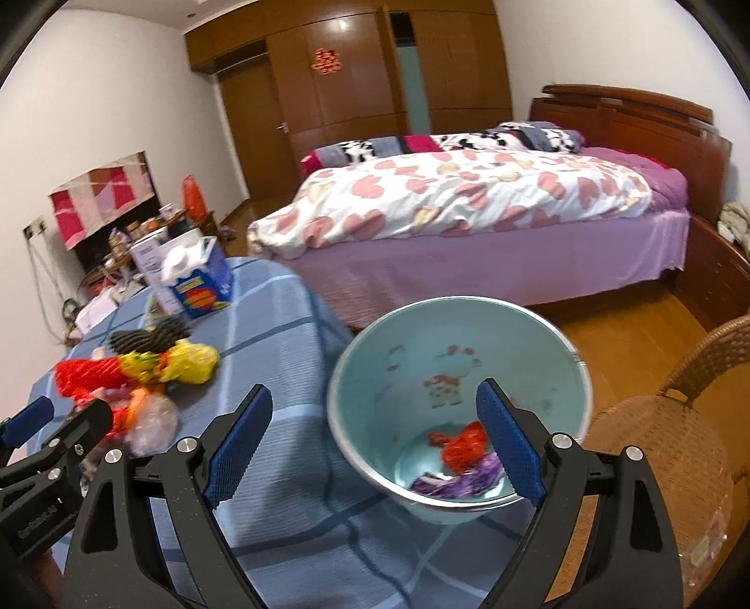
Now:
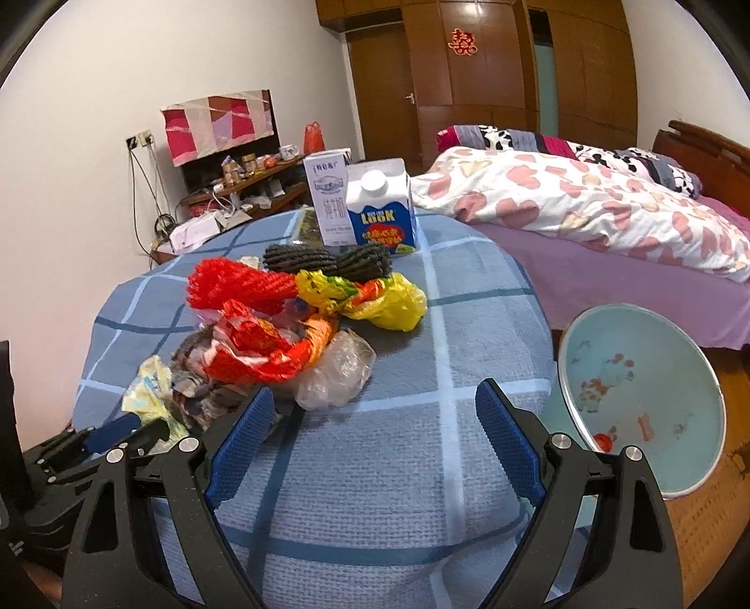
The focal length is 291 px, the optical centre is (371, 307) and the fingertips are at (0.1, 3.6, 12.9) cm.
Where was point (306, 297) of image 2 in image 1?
[128, 373]
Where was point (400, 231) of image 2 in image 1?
[212, 291]
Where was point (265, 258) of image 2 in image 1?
[111, 345]
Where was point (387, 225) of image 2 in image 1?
[200, 289]
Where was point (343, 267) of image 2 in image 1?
[152, 342]
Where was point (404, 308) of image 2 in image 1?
[187, 367]
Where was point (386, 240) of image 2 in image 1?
[203, 301]
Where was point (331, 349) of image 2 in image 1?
[142, 410]
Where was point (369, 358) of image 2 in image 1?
[172, 412]
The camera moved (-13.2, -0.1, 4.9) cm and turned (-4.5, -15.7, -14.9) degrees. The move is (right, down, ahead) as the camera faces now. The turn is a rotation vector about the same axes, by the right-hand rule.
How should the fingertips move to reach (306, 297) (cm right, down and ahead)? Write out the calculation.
In image 1: (128, 373)
Lens distortion: too large to triangulate
Estimated depth ≈ 21.4 cm
Right of the camera = (x − centre x) × depth ÷ focal length = (306 − 371) × 21.4 ÷ 291 = -4.8 cm
Down from the camera = (y − centre y) × depth ÷ focal length = (297 − 307) × 21.4 ÷ 291 = -0.7 cm
Offset = (right, down, depth) − fingertips = (-4.8, -0.7, 21.4) − (0.1, 3.6, 12.9) = (-4.9, -4.3, 8.5) cm
Between the fingers? no
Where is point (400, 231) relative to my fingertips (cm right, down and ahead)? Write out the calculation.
In image 1: (212, 291)
Lens distortion: too large to triangulate
Estimated depth ≈ 33.4 cm
Right of the camera ≈ 3.4 cm
Down from the camera ≈ -9.0 cm
Offset = (right, down, depth) − fingertips = (3.4, -9.0, 33.4) − (0.1, 3.6, 12.9) = (3.3, -12.6, 20.5) cm
Between the fingers? no
